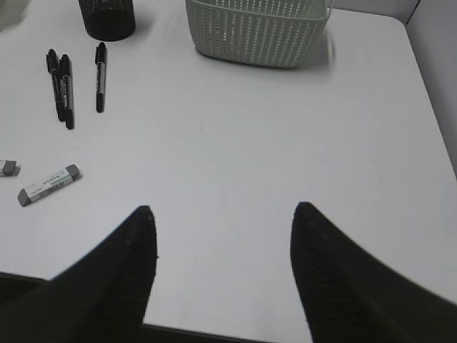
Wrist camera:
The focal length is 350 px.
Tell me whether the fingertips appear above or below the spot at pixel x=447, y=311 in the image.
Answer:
above
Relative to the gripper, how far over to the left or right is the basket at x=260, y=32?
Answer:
2.1 inches right
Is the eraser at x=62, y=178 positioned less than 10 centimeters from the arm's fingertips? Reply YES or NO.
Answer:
NO
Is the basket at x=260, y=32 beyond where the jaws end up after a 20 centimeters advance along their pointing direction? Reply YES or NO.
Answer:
YES
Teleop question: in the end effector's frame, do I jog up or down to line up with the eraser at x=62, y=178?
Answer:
down
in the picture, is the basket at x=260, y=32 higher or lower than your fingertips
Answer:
higher
